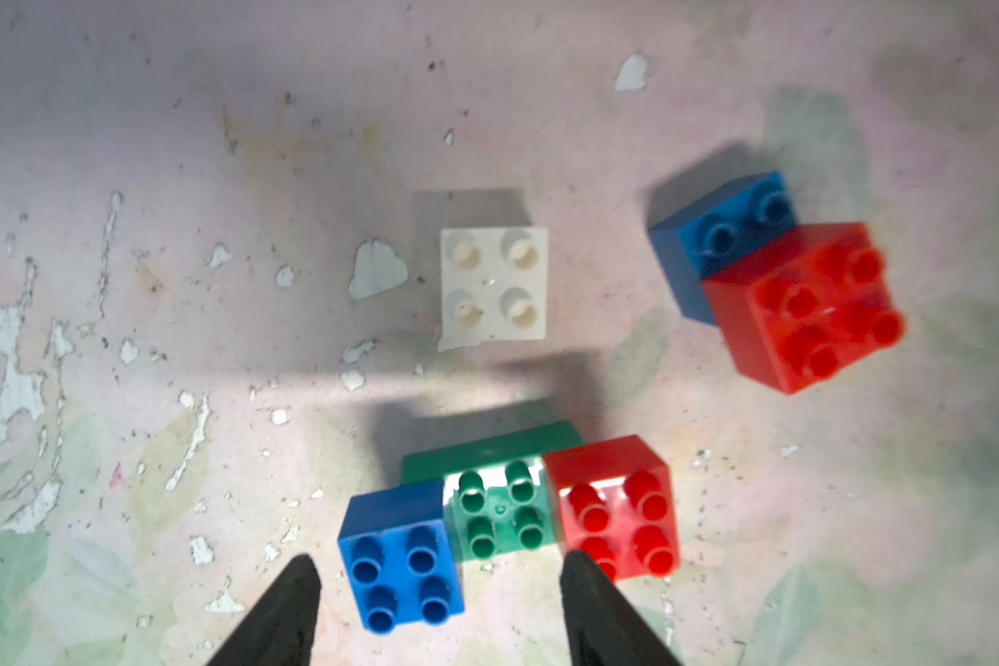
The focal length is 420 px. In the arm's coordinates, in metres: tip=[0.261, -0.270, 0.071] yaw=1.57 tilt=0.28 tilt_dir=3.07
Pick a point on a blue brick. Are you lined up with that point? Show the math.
Blue brick: pixel (396, 549)
Spot straight below the gripper: (437, 437)
Gap right in the picture: about -0.013 m
Gap up in the picture: about -0.015 m
Picture right, in the arm's axes = (cos(yaw), sin(yaw)) = (cos(1.57), sin(1.57)) = (0.001, 1.000)
Picture up, in the arm's axes = (-sin(yaw), cos(yaw)) = (-1.000, 0.001)
Move = gap right * picture right + gap up * picture up = -0.013 * (0.001, 1.000) + (-0.015) * (-1.000, 0.001) = (0.015, -0.013) m
Goal = tip + move = (0.261, -0.270) + (0.015, -0.013) = (0.276, -0.283) m
Length of the move = sqrt(0.015^2 + (-0.013)^2) = 0.01985 m
Lined up (within 0.02 m)? 0.01985 < 0.02, so yes
